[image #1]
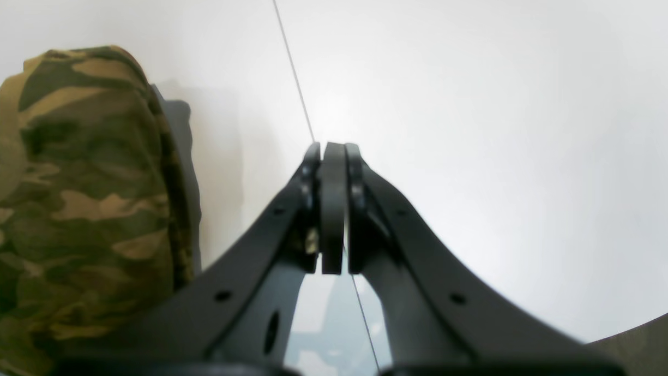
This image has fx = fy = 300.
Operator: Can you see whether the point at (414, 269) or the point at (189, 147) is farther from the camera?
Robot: point at (189, 147)
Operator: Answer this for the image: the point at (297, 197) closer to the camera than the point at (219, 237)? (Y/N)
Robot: Y
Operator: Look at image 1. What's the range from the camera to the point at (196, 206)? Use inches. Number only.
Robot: 9.8
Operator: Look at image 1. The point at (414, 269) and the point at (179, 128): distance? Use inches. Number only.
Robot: 9.6
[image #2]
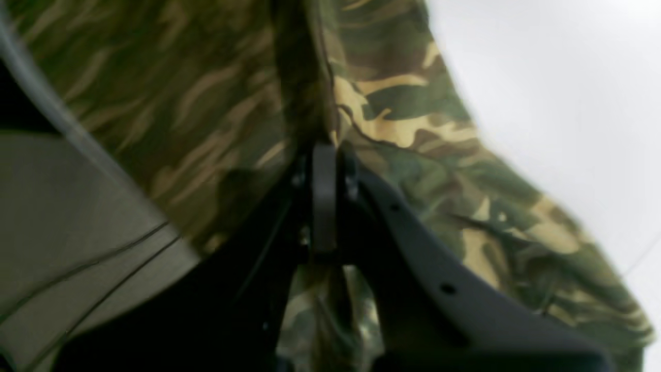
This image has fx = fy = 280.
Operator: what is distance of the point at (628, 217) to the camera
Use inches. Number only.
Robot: 8.4
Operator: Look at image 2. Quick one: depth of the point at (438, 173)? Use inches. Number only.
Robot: 7.7
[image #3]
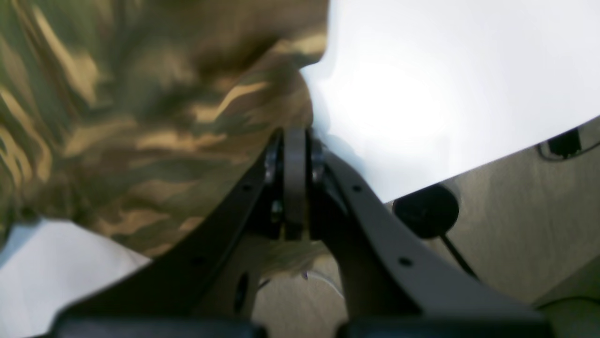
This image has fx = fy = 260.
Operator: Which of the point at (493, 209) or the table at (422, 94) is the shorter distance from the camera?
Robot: table at (422, 94)
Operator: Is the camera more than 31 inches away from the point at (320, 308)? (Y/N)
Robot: Y
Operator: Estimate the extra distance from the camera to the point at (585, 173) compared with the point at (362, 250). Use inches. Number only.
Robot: 29.0
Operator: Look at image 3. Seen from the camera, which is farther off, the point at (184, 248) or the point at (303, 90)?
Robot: point at (303, 90)
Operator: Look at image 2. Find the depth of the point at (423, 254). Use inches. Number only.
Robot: 2.5
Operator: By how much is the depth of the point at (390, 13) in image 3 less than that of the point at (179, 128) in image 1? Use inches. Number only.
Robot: 5.4
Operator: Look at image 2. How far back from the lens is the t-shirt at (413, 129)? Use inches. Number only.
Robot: 7.7
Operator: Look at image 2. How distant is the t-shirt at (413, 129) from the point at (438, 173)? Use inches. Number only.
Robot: 1.4
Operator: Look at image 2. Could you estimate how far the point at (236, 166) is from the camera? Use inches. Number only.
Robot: 8.7
